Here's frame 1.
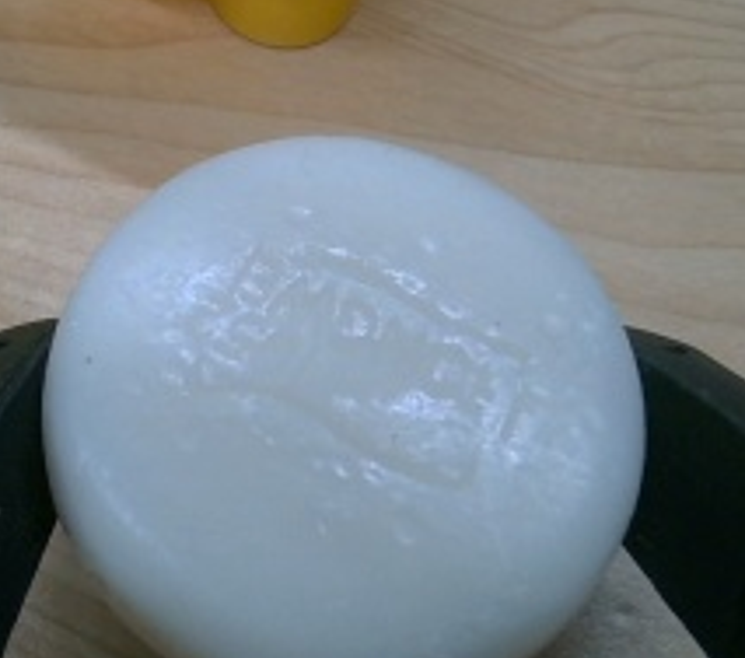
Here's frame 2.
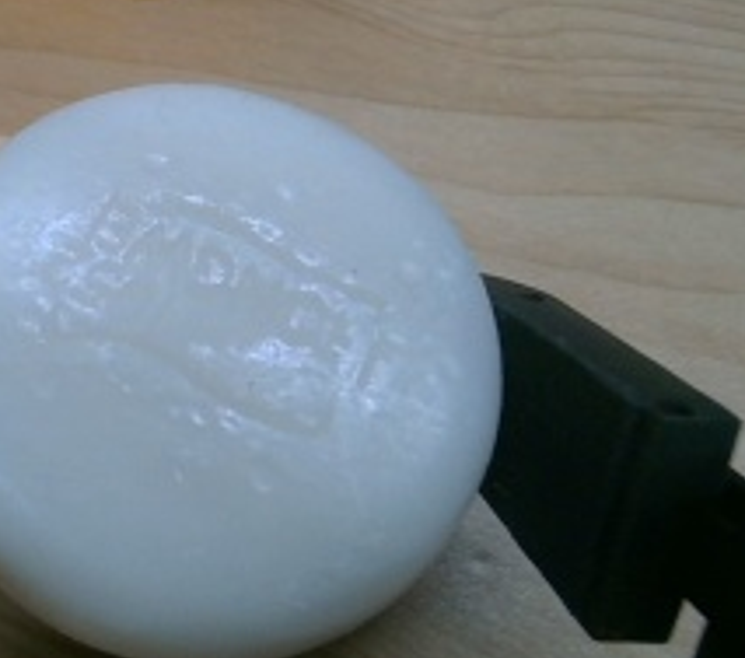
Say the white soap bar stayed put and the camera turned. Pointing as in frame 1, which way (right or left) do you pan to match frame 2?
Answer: right
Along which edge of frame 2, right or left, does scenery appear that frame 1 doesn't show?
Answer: right
